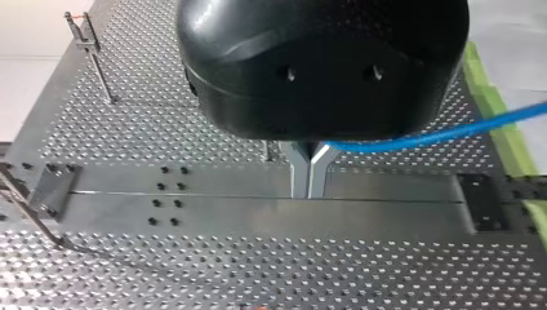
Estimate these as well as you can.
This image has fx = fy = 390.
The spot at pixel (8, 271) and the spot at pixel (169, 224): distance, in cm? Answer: 20.7 centimeters
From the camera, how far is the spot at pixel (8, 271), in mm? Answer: 502 millimeters
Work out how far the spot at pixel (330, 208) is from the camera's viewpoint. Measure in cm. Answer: 57.0 centimeters
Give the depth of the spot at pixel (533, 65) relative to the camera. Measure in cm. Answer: 79.7 centimeters
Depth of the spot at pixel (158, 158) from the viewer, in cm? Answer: 62.4 centimeters
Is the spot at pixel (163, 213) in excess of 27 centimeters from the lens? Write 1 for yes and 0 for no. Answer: 1
